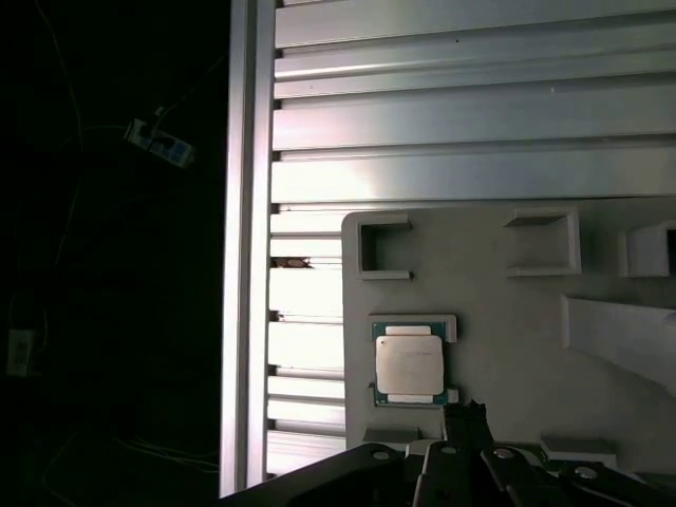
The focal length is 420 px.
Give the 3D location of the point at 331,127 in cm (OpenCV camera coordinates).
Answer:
(-0.4, -9.7, 30.3)

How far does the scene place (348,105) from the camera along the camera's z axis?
0.990 ft

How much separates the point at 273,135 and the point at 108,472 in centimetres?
134.6

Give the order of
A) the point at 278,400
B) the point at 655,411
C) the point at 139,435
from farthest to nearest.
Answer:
the point at 139,435, the point at 278,400, the point at 655,411

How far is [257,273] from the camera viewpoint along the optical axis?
0.311 meters

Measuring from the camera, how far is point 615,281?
25.4 cm

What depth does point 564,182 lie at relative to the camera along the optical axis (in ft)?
0.875

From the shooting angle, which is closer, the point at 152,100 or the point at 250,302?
the point at 250,302

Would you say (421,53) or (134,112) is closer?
(421,53)

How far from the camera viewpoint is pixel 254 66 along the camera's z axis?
318 mm

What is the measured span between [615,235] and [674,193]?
0.136 feet

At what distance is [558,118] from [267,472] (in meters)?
0.317

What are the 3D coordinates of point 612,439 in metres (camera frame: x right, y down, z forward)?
(0.167, 0.108, 0.250)

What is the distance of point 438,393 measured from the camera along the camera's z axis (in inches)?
10.29

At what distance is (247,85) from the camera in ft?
1.029

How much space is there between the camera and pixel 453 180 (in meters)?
0.283

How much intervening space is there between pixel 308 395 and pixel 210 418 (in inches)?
39.13

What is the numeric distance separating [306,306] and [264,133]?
0.433ft

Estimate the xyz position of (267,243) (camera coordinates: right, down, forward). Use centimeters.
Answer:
(-5.0, -1.3, 31.0)

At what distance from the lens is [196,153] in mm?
1227

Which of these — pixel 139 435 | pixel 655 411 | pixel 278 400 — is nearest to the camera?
pixel 655 411

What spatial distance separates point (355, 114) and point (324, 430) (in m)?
0.226
